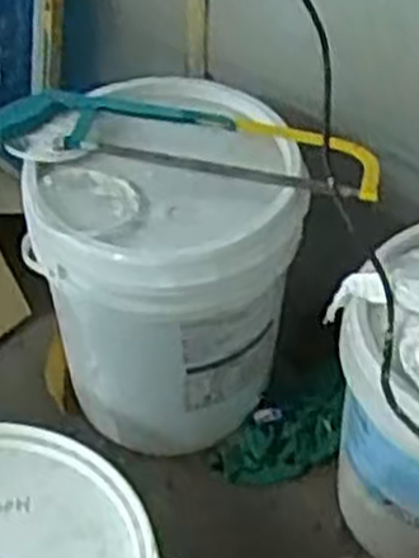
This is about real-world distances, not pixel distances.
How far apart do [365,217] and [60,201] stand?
375 mm

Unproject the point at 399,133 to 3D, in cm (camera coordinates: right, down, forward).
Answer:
(22.8, -17.5, 121.4)

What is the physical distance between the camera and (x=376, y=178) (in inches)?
46.40

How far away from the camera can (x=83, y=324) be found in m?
1.226

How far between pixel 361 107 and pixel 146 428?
1.654ft

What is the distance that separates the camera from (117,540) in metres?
0.872

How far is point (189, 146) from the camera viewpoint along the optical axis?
120.0cm

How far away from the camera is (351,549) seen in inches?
52.64

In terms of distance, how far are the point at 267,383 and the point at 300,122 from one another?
356mm

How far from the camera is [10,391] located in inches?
59.60

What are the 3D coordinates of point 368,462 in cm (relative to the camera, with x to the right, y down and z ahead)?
(18.6, 21.4, 116.6)

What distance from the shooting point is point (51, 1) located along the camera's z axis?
1.569 m

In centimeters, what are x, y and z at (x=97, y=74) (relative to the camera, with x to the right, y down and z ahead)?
(-19.0, -34.6, 171.8)

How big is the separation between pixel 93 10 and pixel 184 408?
26.79 inches

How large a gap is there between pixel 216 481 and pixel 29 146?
1.697ft

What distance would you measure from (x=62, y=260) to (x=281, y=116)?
0.334 meters

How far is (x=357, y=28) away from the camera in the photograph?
3.730ft

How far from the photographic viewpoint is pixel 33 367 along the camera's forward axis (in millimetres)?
1524

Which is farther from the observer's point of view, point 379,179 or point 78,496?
point 379,179
